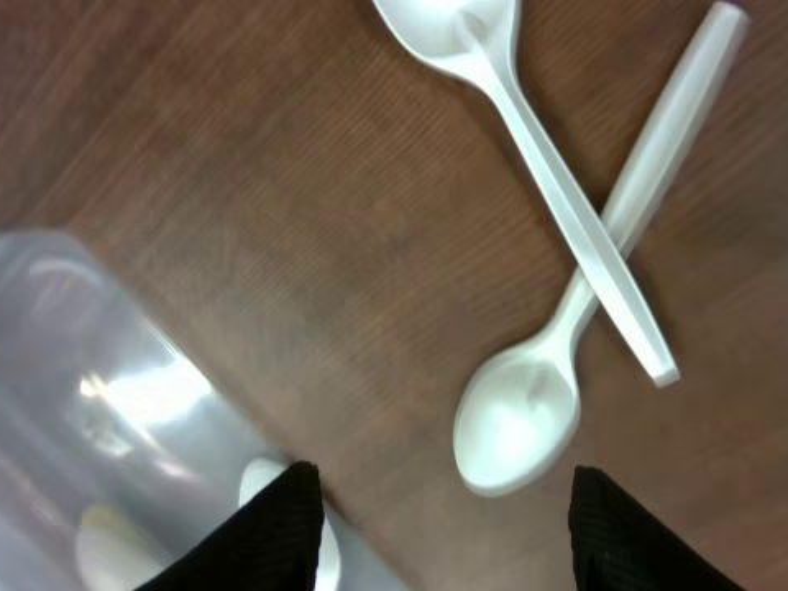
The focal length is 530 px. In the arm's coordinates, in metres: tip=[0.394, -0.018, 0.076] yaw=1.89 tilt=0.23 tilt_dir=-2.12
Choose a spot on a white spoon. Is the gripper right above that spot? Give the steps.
White spoon: at (521, 404)
Going straight down, the gripper lands at: (485, 332)
Offset right in the picture ≈ 0.012 m
Offset up in the picture ≈ -0.023 m
Picture right, in the arm's axes = (cos(yaw), sin(yaw)) = (cos(1.89), sin(1.89)) = (-0.314, 0.949)
Picture up, in the arm's axes = (-sin(yaw), cos(yaw)) = (-0.949, -0.314)
Move = offset right * picture right + offset up * picture up = 0.012 * (-0.314, 0.949) + (-0.023) * (-0.949, -0.314) = (0.018, 0.019) m
Target = tip + move = (0.394, -0.018) + (0.018, 0.019) = (0.412, 0.001) m
Distance to move = sqrt(0.018^2 + 0.019^2) = 0.026 m
Lined up (within 0.02 m)? 0.026 >= 0.02, so no
